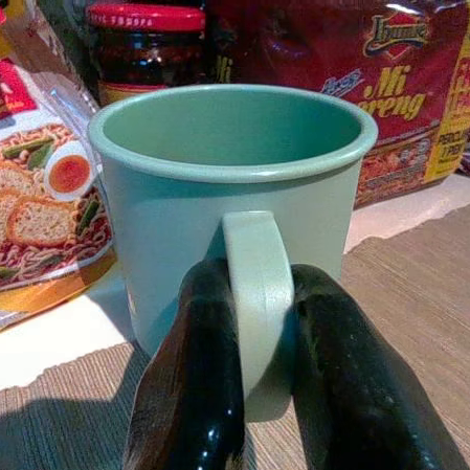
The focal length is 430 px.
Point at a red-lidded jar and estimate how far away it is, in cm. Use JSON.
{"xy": [148, 46], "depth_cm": 21.2}
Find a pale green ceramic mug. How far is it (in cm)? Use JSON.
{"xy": [241, 173], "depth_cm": 9.6}
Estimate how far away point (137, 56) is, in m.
0.213
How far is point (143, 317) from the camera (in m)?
0.155
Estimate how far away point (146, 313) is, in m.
0.152
